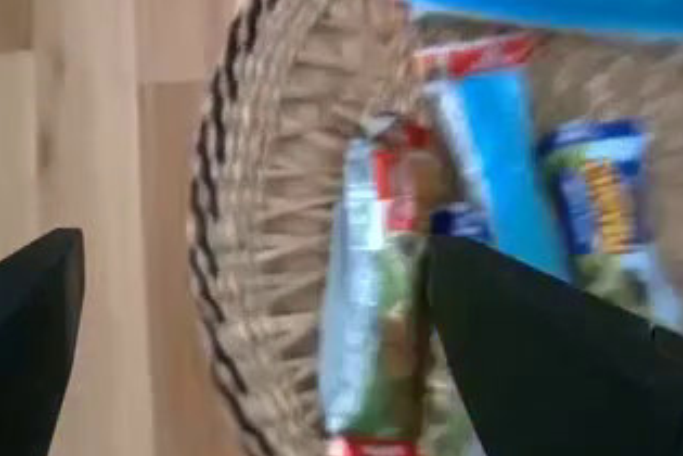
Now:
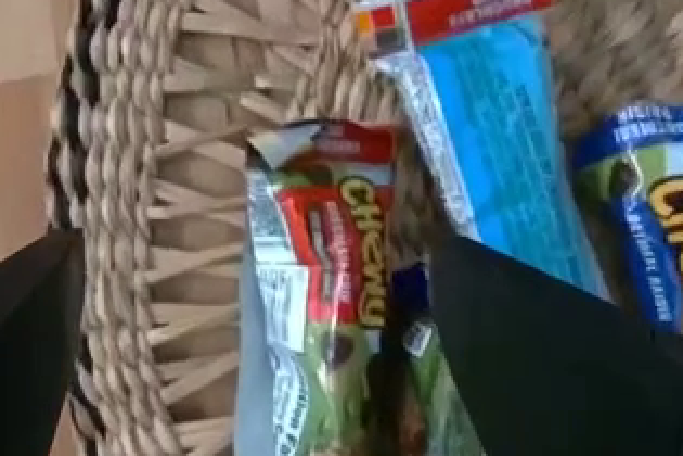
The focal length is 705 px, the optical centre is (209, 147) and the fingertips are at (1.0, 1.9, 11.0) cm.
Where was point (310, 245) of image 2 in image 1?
[388, 186]
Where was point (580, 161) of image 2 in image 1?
[538, 156]
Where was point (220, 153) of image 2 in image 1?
[315, 138]
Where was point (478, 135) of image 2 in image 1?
[486, 132]
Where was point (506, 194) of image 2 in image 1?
[502, 165]
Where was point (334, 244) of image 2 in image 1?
[403, 185]
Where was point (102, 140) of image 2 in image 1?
[238, 124]
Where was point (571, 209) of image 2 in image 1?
[538, 175]
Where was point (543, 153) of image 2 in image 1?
[522, 144]
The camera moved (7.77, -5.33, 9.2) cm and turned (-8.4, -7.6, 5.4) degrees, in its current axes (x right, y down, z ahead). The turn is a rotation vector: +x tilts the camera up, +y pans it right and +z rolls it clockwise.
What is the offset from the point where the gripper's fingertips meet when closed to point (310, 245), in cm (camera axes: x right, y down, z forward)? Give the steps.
Match in image 1: (388, 186)
Lens distortion: small
With the camera's turn undone = (388, 186) rotated by (8.4, 7.6, -5.4) degrees = (491, 59)
Parallax in y = 59 - 245 = -186 px
Pixels from centre = 59 - 147 = -88 px
Depth = (focal length * move down - pixels from centre * move ahead) / parallax = (705 * (-5.33) - (-88) * 9.2) / (-186) = (-3757.65 - (-809.6)) / (-186) = -2948.05 / (-186) = 15.8 cm
Right of the camera = (x - centre x) * depth / focal length = (310 - 209) * 15.8 / 705 = 2.3 cm
Down from the camera = (y - centre y) * depth / focal length = (245 - 147) * 15.8 / 705 = 2.2 cm
Offset = (right, down, depth) - fingertips = (2.3, 2.2, 15.8) - (1.0, 1.9, 11.0) = (1.3, 0.3, 4.8) cm
Would closing now pinch that exact spot? no
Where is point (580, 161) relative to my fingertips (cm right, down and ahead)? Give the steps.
Match in image 1: (538, 156)
Lens distortion: small
With the camera's turn undone = (538, 156) rotated by (8.4, 7.6, -5.4) degrees = (660, 10)
Parallax in y = 10 - 161 = -151 px
Pixels from centre = 10 - 147 = -137 px
Depth = (focal length * move down - pixels from centre * move ahead) / parallax = (705 * (-5.33) - (-137) * 9.2) / (-151) = (-3757.65 - (-1260.4)) / (-151) = -2497.25 / (-151) = 16.5 cm
Right of the camera = (x - centre x) * depth / focal length = (580 - 209) * 16.5 / 705 = 8.7 cm
Down from the camera = (y - centre y) * depth / focal length = (161 - 147) * 16.5 / 705 = 0.3 cm
Offset = (right, down, depth) - fingertips = (8.7, 0.3, 16.5) - (1.0, 1.9, 11.0) = (7.7, -1.6, 5.5) cm
Would closing now pinch that exact spot? no
